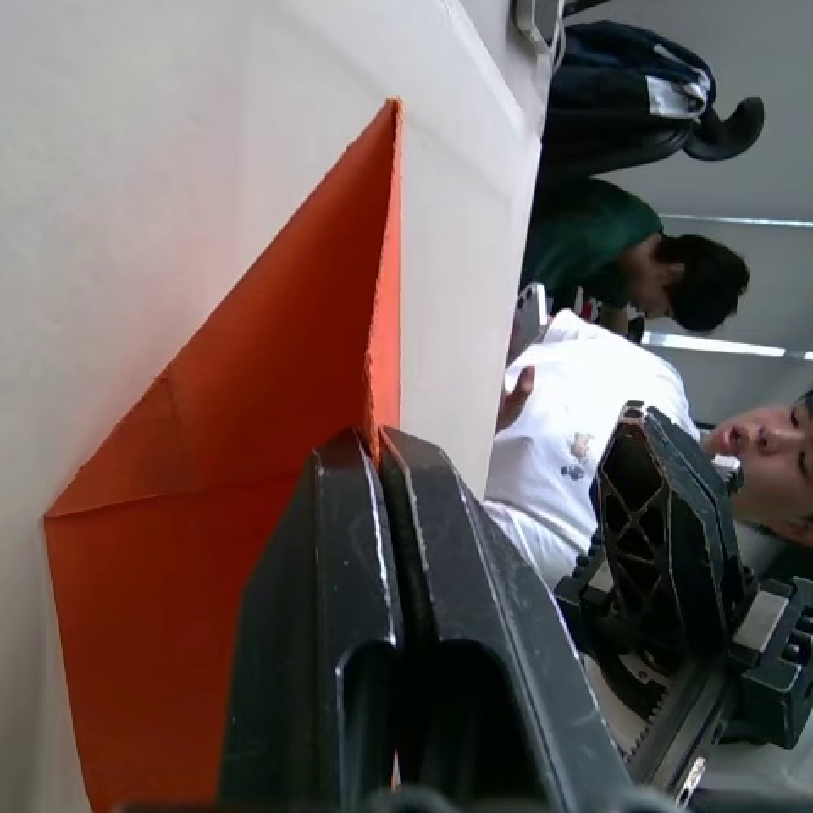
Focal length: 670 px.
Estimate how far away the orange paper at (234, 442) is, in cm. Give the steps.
Real size ~ 11.6 cm
Opposite edges: (80, 758), (399, 109)
Apparent size = sqrt((399 - 80)**2 + (758 - 109)**2) = 723 px
Distance = focal length * real size / apparent size = 670 * 11.6 / 723 = 10.7 cm
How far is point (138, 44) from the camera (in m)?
0.103
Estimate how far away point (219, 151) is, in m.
0.126
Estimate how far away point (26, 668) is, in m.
0.099
